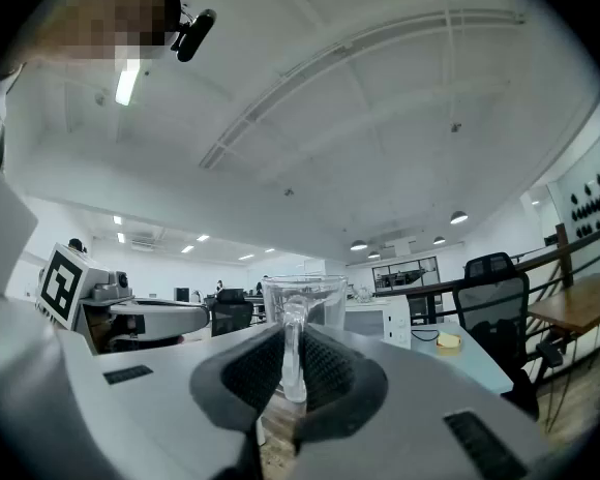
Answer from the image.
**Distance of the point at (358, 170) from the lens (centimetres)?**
It's about 339 cm away.

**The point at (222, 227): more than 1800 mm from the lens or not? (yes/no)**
yes

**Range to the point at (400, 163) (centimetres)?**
Estimated at 313 cm.

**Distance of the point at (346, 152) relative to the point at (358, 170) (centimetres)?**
Straight line: 65 cm.

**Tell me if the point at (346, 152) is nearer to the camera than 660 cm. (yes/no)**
yes

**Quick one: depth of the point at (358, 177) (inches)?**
142 in.

